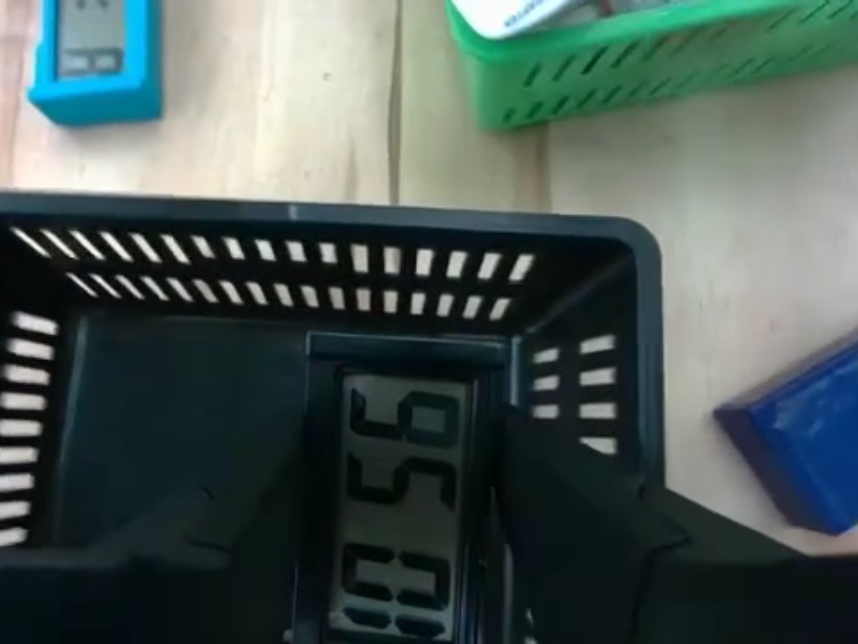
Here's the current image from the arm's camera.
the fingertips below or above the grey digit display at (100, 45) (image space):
below
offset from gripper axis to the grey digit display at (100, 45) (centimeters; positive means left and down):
(8.3, -7.5)
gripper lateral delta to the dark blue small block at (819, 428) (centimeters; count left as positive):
-10.0
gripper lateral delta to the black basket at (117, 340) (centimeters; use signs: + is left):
7.5
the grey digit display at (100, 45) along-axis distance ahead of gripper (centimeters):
8.9
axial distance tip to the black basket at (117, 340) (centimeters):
5.4
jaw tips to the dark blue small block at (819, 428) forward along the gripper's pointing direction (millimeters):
22
